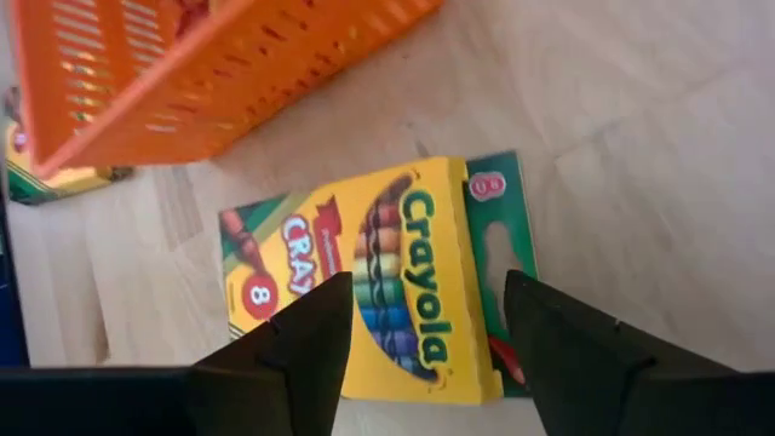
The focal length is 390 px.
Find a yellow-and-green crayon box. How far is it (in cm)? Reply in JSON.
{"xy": [378, 225], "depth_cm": 12.2}
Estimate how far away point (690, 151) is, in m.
0.10
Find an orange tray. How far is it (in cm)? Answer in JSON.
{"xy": [141, 98], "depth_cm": 10.8}
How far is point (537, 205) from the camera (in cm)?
11.2
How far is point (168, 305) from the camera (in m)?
0.19
